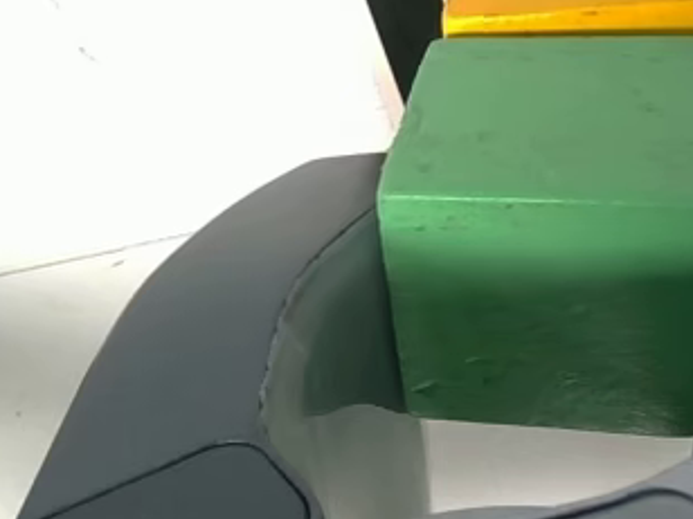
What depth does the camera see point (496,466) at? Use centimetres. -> 30 cm
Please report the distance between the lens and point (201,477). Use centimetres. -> 7 cm
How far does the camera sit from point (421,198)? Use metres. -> 0.10 m
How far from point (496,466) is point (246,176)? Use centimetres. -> 13 cm
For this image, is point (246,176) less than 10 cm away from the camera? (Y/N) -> N
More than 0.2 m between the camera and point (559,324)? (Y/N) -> N
